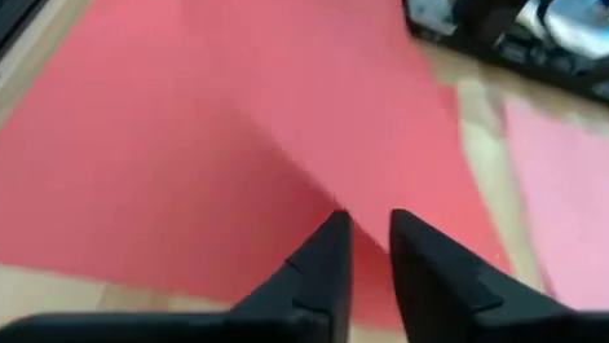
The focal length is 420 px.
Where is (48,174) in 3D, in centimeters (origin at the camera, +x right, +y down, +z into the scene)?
(-13.2, 0.1, 22.6)

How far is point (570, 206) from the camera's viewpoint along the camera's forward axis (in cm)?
35.2

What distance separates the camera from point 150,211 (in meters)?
0.23

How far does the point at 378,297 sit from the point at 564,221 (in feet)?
0.65

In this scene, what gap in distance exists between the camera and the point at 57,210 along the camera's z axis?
0.22 meters

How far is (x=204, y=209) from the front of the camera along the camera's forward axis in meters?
0.24

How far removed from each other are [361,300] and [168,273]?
0.353 feet

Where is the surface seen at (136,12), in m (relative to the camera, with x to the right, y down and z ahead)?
(-0.121, -0.115, 0.308)

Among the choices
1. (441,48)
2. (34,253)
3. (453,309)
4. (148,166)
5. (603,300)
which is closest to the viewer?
(453,309)

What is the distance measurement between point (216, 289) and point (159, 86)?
0.455ft

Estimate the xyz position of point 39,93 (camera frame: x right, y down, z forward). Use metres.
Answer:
(-0.151, -0.045, 0.249)

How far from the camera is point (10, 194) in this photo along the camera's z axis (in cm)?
21.5

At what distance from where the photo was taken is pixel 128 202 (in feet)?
0.76

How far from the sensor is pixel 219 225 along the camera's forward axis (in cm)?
24.1

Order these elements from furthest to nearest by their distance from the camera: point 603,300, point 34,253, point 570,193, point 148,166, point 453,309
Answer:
point 570,193, point 603,300, point 148,166, point 34,253, point 453,309

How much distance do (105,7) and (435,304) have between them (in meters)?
0.31

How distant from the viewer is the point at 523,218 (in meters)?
0.33

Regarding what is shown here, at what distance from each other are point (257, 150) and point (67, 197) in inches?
4.29

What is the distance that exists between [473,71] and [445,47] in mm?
39

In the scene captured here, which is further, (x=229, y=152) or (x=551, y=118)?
(x=551, y=118)

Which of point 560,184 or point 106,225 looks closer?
point 106,225

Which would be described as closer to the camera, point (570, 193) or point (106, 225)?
point (106, 225)

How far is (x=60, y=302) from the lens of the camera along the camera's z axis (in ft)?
0.65
